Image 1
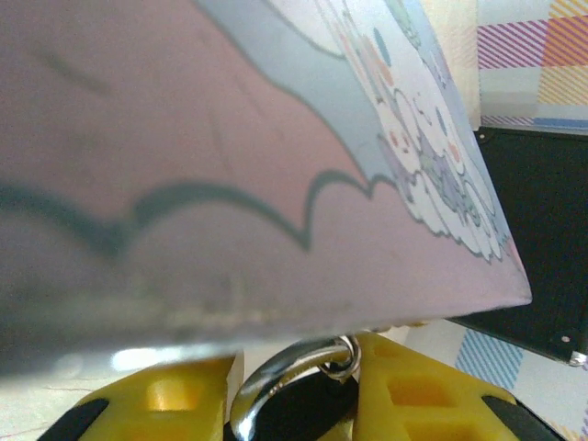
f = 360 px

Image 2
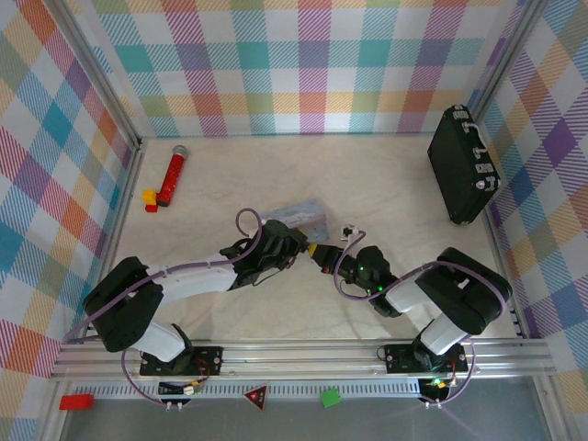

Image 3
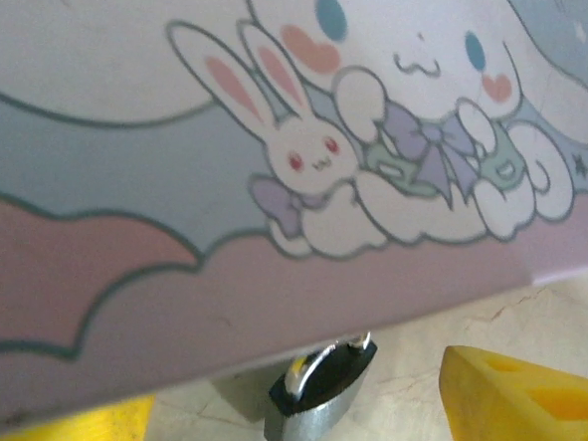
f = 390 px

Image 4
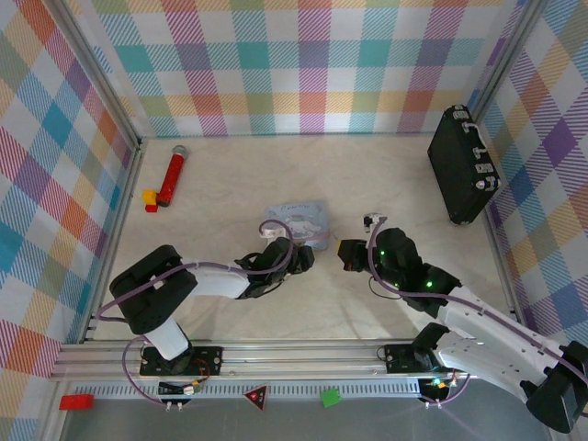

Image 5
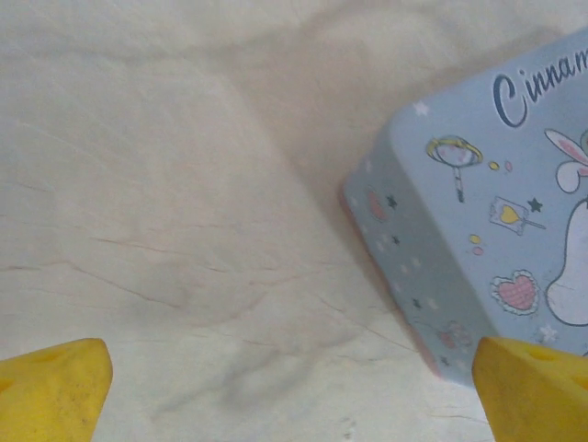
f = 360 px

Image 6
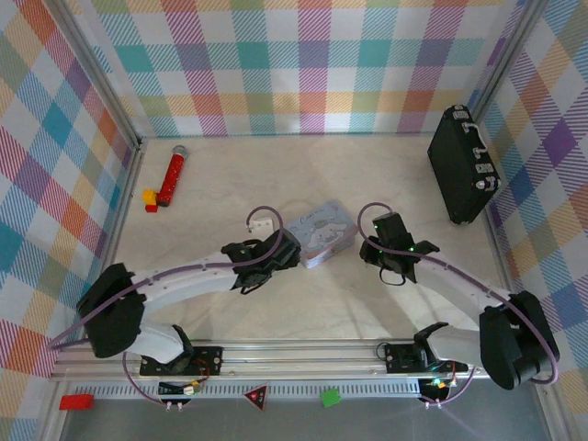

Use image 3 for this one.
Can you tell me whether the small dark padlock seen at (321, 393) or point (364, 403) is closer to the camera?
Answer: small dark padlock seen at (321, 393)
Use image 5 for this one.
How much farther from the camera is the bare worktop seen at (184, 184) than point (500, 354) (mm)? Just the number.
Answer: 111
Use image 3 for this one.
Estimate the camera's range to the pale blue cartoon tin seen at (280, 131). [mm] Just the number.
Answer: 47
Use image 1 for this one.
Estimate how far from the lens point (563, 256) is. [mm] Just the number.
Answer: 447
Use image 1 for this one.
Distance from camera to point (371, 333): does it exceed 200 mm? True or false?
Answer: False
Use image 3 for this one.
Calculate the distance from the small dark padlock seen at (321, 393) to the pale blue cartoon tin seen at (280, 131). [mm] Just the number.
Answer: 81
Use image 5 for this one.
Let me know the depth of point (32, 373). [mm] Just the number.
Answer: 71
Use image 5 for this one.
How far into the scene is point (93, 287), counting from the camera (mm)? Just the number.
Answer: 175
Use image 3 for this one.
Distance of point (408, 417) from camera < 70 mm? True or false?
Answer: False
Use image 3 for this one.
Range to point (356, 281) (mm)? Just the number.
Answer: 49
